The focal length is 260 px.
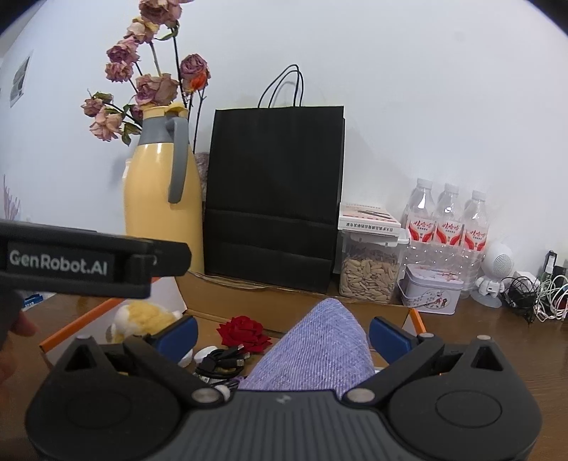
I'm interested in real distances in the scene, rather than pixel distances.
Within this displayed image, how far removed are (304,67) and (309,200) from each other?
0.32 metres

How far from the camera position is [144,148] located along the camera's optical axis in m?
0.35

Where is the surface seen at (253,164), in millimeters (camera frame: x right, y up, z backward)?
(-56, 165, -456)

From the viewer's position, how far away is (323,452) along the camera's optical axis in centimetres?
3.9

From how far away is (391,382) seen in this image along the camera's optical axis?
0.06 meters

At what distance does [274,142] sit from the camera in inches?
17.07

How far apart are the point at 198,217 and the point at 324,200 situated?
0.21 metres

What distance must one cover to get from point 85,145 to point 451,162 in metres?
1.12

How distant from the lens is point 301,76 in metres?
0.47

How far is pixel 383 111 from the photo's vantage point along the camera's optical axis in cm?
45.7

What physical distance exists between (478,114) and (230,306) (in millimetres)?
616

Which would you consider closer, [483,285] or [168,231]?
[168,231]

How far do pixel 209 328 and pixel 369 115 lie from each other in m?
0.49

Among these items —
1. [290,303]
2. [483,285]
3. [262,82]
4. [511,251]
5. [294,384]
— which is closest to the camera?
[294,384]

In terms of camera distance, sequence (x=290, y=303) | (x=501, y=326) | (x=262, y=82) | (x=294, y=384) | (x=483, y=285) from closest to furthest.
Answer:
(x=294, y=384) < (x=290, y=303) < (x=501, y=326) < (x=483, y=285) < (x=262, y=82)

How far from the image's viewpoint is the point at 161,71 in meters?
0.55

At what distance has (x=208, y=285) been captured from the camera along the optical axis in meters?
0.34

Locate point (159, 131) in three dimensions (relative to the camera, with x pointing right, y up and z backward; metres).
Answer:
(-0.195, 0.194, -0.346)

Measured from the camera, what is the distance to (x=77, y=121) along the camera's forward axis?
673 millimetres

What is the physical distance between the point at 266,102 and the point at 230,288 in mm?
421

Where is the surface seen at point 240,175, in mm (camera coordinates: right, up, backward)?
(-82, 148, -468)

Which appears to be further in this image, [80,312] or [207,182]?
[207,182]
